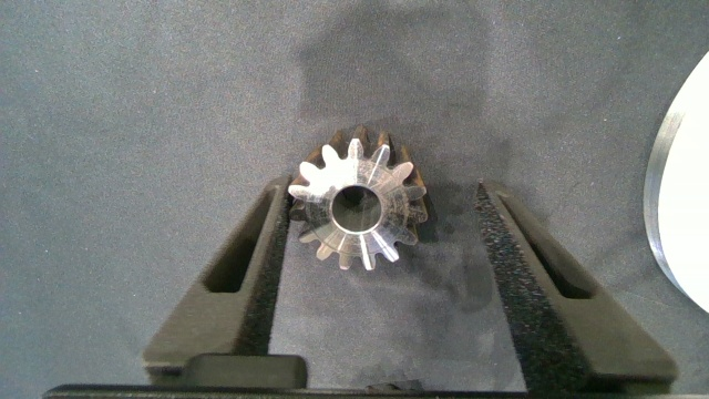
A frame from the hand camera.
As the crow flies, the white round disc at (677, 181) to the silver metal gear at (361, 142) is 10.4 cm.
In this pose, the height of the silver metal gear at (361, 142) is 2.6 cm.
